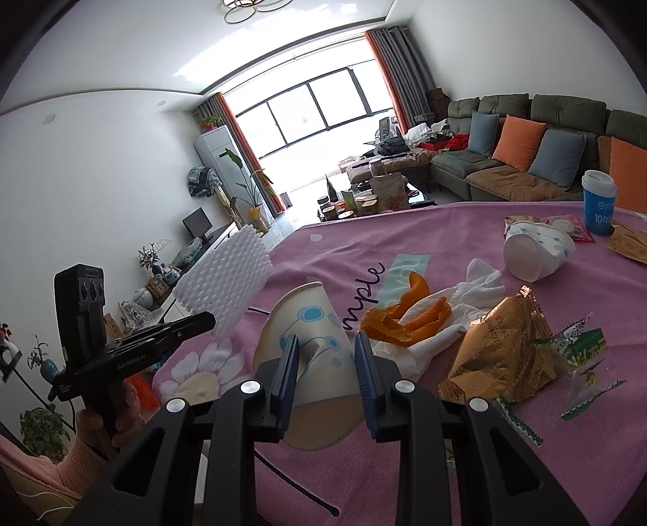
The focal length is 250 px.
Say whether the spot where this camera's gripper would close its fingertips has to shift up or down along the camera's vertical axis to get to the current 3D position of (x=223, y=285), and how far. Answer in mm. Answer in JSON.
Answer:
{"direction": "up", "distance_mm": 32}

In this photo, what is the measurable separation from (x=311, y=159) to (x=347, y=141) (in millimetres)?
793

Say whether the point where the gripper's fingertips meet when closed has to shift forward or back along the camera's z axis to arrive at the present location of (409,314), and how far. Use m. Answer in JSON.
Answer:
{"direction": "forward", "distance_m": 0.061}

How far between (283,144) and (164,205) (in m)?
2.969

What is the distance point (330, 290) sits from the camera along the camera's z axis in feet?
0.981

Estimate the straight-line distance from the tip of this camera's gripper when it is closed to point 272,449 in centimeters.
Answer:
10.7

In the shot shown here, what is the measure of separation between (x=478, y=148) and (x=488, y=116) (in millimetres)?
294

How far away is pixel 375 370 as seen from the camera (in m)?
0.085

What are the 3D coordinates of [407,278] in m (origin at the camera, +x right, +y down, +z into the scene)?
(0.089, -0.002, 0.262)

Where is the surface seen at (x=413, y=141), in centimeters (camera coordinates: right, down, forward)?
(96.8, -154.1, 234.0)

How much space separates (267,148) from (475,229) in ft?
16.291

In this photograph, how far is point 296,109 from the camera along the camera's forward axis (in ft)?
12.769

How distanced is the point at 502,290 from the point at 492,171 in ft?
4.899

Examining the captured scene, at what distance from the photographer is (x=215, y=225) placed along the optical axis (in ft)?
9.574

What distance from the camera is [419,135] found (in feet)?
7.467

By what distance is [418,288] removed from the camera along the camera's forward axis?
0.707ft

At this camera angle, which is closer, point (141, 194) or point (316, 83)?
point (141, 194)

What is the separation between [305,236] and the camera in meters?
0.473

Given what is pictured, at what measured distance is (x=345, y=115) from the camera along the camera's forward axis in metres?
3.916

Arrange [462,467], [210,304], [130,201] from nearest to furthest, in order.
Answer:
[462,467]
[210,304]
[130,201]

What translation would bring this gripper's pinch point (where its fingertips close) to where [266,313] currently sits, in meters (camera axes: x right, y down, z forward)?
(-0.078, 0.006, 0.182)

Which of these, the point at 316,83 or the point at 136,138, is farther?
the point at 316,83

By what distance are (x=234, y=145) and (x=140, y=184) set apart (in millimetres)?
1507

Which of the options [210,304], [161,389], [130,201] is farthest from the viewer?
[130,201]

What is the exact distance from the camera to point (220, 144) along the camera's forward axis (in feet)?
9.145

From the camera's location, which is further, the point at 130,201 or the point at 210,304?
the point at 130,201

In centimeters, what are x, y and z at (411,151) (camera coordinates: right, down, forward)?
(87.6, -133.4, 222.7)
